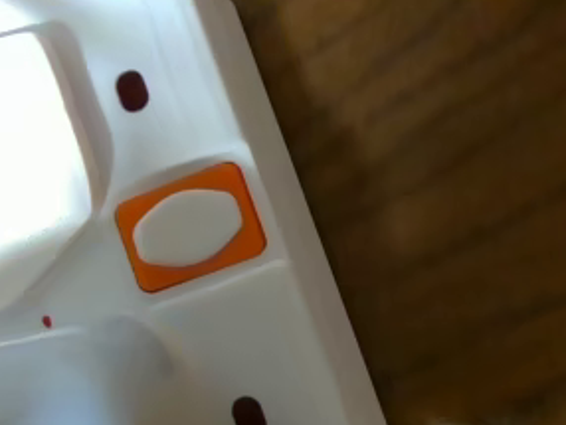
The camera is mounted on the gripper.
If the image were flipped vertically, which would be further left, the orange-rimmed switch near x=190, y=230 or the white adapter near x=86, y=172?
the white adapter

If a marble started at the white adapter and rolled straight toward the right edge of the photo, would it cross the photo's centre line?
yes

